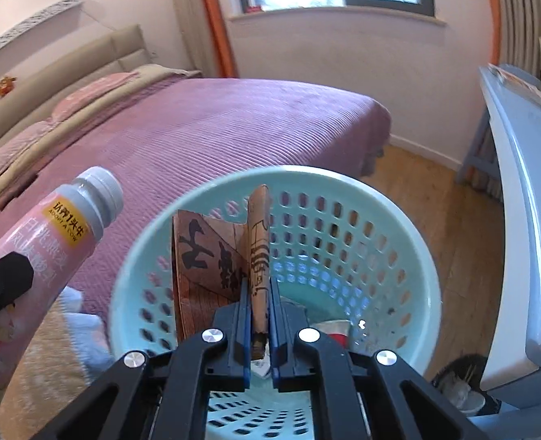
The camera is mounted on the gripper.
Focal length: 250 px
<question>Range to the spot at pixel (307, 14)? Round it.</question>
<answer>124 centimetres</answer>
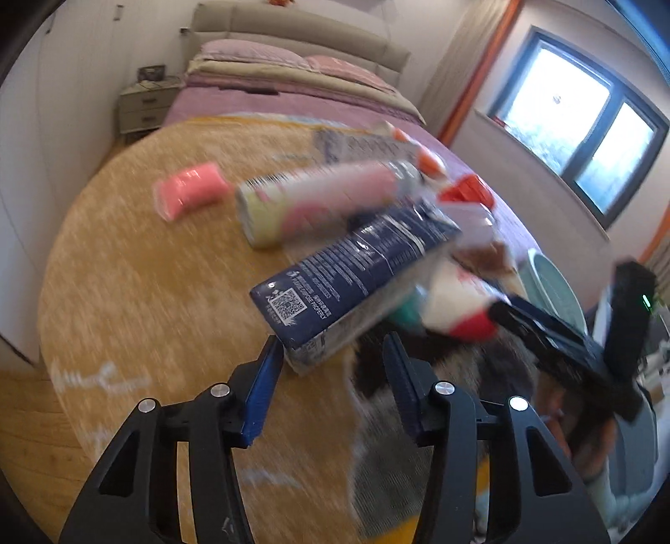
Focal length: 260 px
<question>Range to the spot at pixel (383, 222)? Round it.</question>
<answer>15 centimetres</answer>
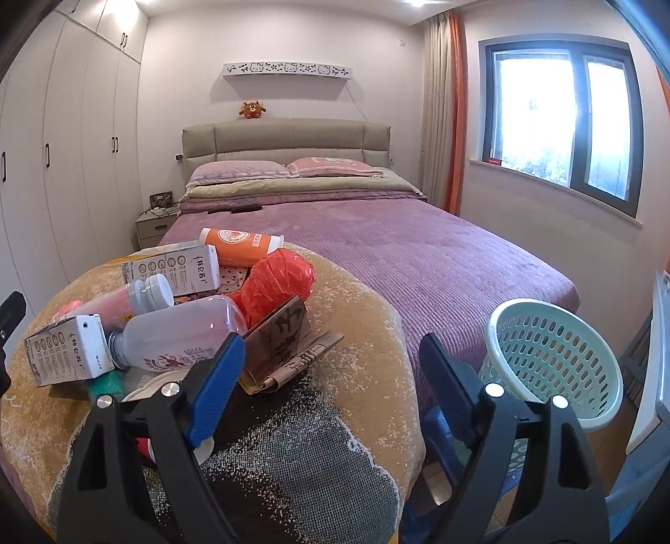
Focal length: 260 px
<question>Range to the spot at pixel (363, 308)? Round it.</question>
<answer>30 centimetres</answer>
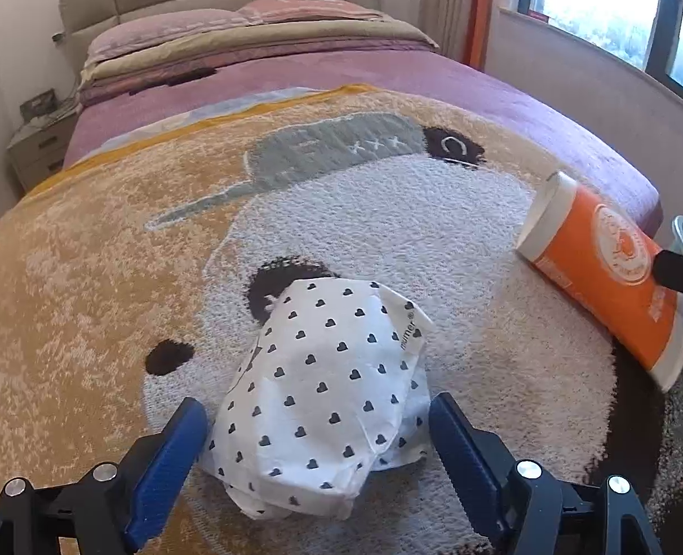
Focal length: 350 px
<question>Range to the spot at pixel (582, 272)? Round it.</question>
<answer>14 centimetres</answer>
